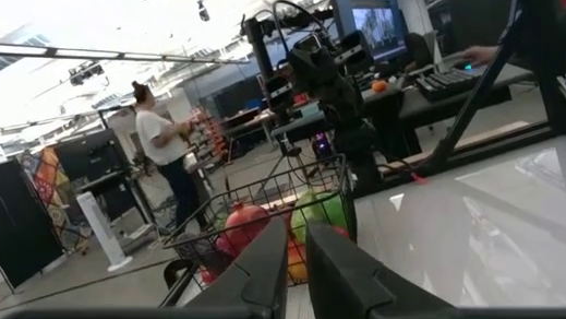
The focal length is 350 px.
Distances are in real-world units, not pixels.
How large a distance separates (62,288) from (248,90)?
10.237ft

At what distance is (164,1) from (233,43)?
3.176 feet

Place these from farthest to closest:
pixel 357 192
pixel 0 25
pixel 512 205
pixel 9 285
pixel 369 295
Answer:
pixel 9 285
pixel 0 25
pixel 357 192
pixel 512 205
pixel 369 295

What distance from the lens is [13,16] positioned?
10.569 feet

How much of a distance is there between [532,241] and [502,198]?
0.293ft

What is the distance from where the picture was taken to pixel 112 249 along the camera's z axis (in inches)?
134.94

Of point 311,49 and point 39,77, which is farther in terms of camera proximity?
point 39,77

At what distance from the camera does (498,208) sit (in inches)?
16.00

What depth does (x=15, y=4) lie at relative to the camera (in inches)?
125.68

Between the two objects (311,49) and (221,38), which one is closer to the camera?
(311,49)

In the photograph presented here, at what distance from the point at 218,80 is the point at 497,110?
4247 millimetres

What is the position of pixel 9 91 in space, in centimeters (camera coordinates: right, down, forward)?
(-337.1, -84.1, 416.9)

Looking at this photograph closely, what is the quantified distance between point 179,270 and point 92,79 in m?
4.655

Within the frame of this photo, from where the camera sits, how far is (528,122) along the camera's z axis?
57.5 centimetres

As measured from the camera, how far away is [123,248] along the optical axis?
11.718 ft

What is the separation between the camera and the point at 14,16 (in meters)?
3.231

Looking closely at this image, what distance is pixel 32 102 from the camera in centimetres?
427.7

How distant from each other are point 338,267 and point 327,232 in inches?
0.87

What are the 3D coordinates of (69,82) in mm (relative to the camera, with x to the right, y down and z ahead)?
(-2745, -987, 4404)

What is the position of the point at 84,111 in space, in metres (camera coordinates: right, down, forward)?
(-2.617, -0.625, 4.525)

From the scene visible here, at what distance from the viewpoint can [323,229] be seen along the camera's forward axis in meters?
0.096

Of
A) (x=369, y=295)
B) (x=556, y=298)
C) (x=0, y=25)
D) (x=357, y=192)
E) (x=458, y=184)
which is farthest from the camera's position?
(x=0, y=25)

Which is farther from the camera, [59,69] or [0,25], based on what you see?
[59,69]
